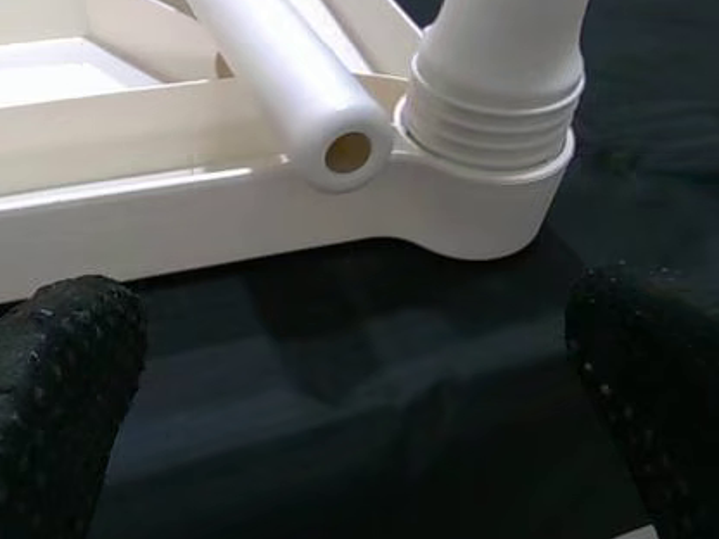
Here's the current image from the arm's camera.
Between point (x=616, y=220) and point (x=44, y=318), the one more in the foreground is point (x=44, y=318).
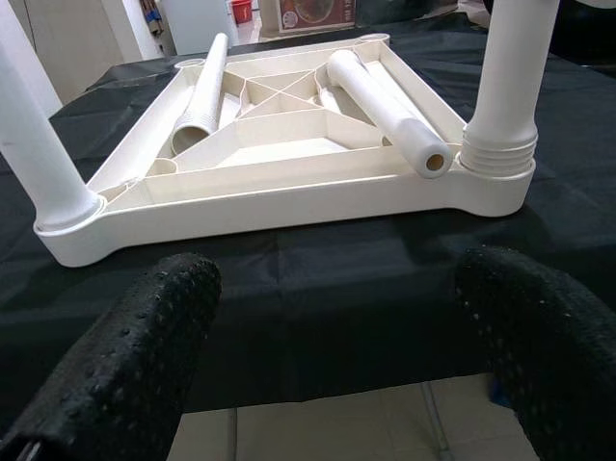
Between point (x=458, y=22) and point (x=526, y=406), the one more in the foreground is point (x=526, y=406).
